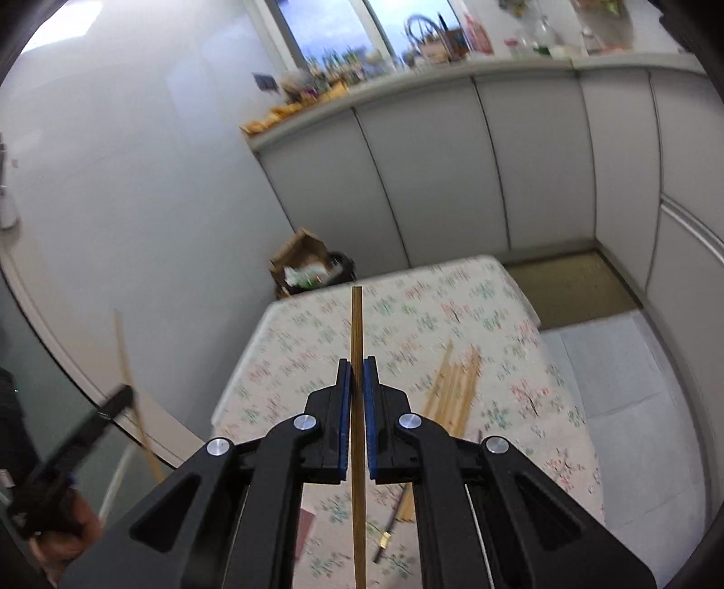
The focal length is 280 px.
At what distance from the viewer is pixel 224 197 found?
2.478 feet

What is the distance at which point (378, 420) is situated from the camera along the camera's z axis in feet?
0.285

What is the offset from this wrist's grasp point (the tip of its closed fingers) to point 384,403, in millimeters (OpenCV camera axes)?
(9, 0, -35)

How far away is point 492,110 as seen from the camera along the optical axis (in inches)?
25.80

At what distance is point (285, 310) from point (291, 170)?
0.558m

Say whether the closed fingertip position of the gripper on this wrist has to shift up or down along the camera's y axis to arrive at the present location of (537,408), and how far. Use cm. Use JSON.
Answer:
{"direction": "down", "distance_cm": 10.3}

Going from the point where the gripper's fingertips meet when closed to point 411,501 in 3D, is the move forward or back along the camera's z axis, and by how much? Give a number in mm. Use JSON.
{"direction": "forward", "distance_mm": 129}

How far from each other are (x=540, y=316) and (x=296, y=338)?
0.748 meters

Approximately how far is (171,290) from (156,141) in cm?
41.1

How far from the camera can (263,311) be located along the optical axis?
866 mm

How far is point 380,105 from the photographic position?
0.731m

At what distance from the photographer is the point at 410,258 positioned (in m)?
1.063

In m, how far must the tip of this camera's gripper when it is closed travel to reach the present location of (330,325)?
0.464

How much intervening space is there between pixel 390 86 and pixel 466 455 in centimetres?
93.0

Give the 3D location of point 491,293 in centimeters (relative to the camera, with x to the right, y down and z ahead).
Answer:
(25.3, -1.2, 48.0)

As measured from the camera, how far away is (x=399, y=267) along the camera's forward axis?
1.098 meters

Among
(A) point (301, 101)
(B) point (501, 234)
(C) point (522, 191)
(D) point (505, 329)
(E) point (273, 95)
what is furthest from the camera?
(A) point (301, 101)

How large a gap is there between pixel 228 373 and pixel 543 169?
118.6cm

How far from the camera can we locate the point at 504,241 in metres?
0.932

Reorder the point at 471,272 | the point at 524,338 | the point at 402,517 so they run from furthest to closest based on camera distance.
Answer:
the point at 471,272 > the point at 524,338 > the point at 402,517

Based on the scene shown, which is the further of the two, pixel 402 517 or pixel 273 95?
pixel 273 95

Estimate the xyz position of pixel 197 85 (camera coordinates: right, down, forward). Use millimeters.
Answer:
(-538, -723, 612)

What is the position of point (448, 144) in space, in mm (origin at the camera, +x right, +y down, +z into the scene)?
(297, -505, 768)

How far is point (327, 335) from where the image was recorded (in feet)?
1.855

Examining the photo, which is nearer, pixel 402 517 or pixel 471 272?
pixel 402 517

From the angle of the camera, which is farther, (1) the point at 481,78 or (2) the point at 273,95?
(2) the point at 273,95

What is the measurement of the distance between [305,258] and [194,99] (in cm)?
71.0
